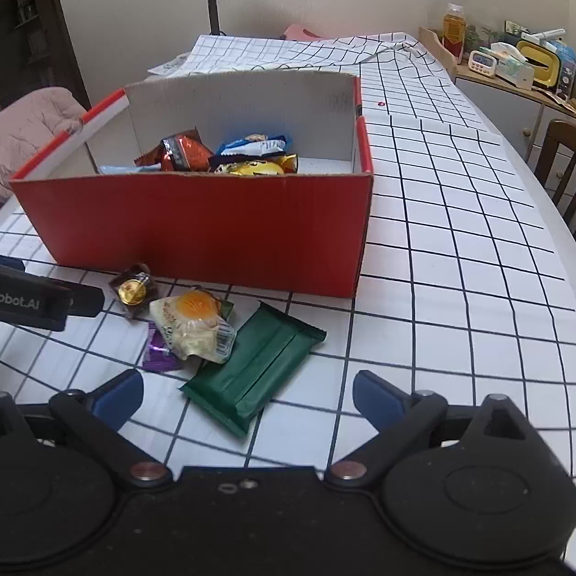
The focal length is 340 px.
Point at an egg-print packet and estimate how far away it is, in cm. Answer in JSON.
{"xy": [193, 325], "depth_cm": 20.5}
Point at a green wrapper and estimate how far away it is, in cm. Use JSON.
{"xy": [257, 369], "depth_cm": 20.7}
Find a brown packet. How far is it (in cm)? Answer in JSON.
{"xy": [134, 291], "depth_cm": 24.2}
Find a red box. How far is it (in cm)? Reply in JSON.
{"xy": [202, 230], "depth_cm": 21.6}
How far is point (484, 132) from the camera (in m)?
0.384
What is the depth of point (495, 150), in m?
0.377
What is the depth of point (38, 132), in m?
0.835
